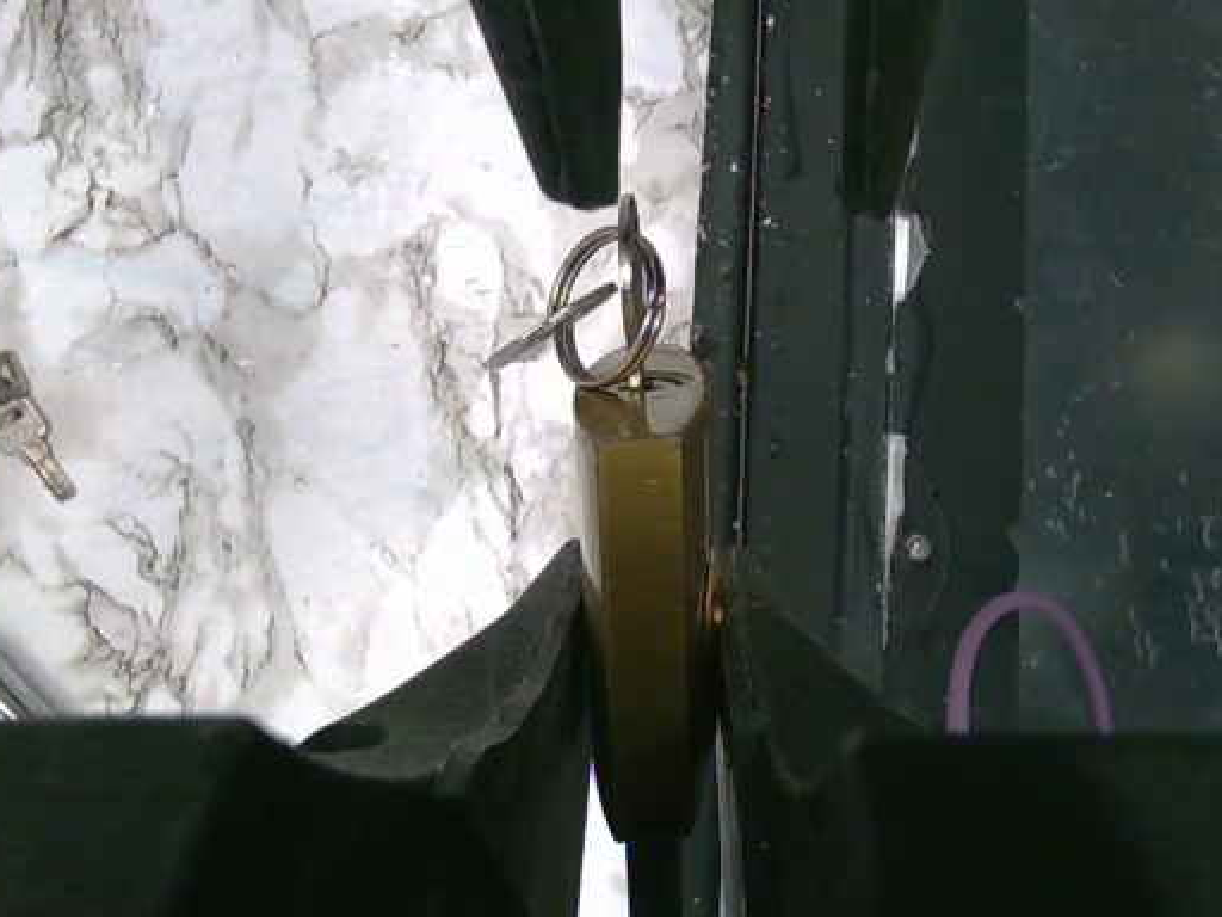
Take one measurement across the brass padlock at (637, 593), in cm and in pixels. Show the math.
Physical size ≈ 1.2 cm
Opposite edges: (586, 594), (703, 592)
Apparent size = √((703 - 586)² + (594 - 592)²) = 117 px
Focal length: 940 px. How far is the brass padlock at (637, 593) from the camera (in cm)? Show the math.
Depth = focal length · physical size / apparent size = 940 · 1.2 / 117 = 9.6 cm
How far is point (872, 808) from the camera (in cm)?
3.2
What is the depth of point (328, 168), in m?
0.369
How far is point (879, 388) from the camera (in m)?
0.405
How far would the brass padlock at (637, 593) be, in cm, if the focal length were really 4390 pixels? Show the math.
Depth = focal length · physical size / apparent size = 4390 · 1.2 / 117 = 45.0 cm
